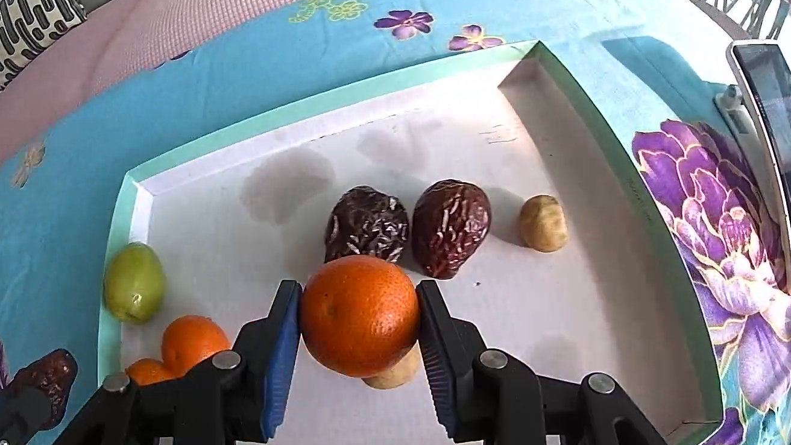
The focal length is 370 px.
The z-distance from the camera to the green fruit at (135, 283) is 172 mm.
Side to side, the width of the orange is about 34 mm.
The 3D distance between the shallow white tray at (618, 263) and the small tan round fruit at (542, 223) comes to 51 mm.
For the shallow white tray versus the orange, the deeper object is the shallow white tray.
